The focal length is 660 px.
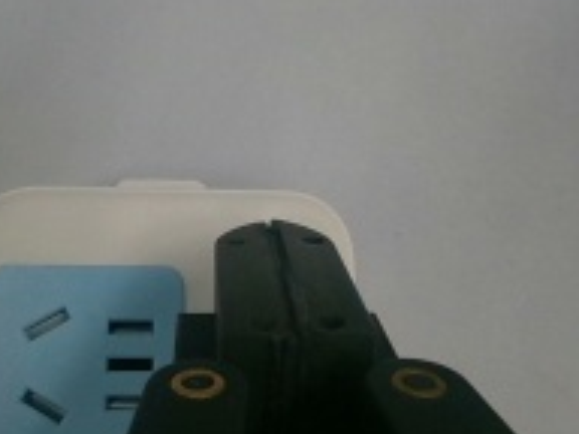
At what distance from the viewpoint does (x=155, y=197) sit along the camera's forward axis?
121 mm

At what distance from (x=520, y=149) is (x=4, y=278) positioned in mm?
127

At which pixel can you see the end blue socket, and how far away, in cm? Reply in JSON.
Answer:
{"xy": [82, 363], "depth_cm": 11.1}

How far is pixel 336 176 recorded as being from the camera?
161 mm

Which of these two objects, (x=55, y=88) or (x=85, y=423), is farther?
(x=55, y=88)

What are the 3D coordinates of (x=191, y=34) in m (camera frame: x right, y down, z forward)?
(-0.025, -0.046, 0.164)

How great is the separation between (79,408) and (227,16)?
104 millimetres

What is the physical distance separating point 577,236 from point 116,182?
0.112 meters

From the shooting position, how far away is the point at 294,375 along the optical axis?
0.249 ft

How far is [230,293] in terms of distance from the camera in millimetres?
83

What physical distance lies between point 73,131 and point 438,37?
9.6 cm

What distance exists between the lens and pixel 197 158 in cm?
15.6

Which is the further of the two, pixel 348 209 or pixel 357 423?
pixel 348 209

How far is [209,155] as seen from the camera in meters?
0.157

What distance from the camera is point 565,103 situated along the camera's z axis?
178 mm

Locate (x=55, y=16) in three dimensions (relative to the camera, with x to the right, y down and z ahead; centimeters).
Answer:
(-5.8, -5.0, 15.9)

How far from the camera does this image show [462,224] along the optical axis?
0.164 m

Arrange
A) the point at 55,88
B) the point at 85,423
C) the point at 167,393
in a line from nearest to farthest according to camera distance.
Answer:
the point at 167,393, the point at 85,423, the point at 55,88
